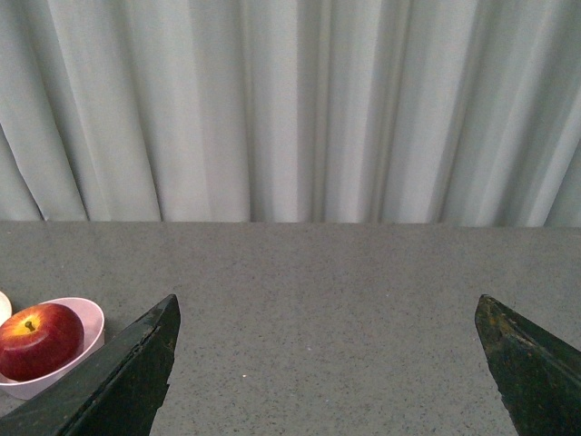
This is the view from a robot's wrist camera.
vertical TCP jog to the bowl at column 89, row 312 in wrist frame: Down 25.0 centimeters
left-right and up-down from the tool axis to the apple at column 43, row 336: Left 25.7 centimeters, then down 20.9 centimeters
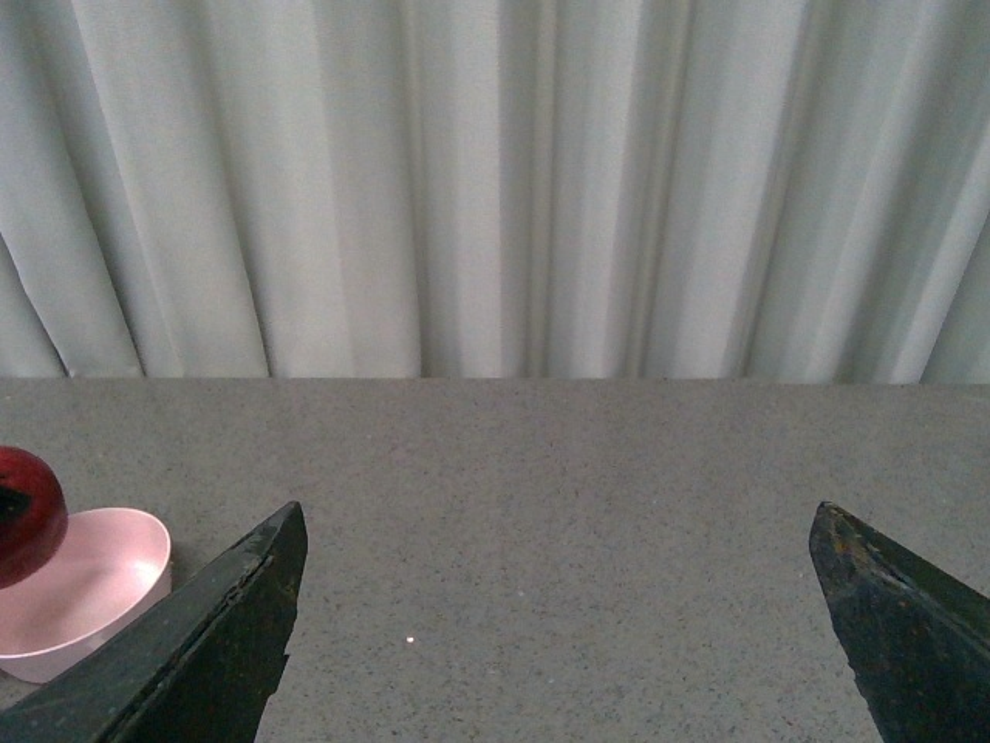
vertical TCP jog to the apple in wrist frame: Down 18.2 centimeters
